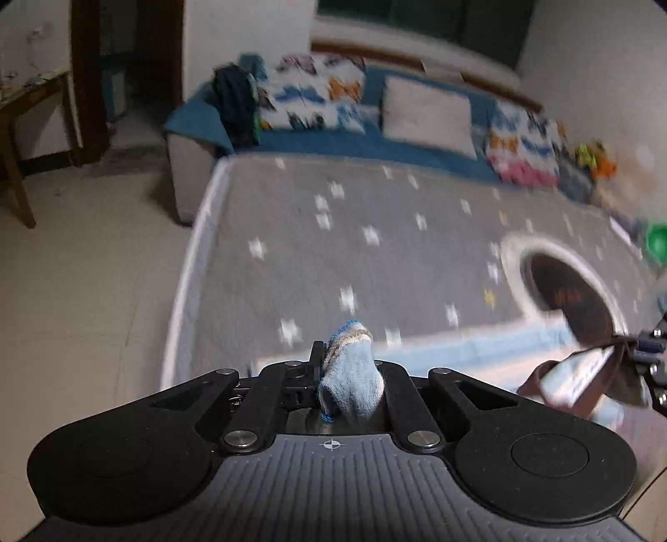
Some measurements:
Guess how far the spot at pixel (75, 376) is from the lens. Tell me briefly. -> The spot at pixel (75, 376) sits about 823 millimetres away.
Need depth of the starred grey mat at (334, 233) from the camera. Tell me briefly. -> Around 429 millimetres.
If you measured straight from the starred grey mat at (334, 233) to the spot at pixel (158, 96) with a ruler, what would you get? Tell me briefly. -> It's about 3749 millimetres.
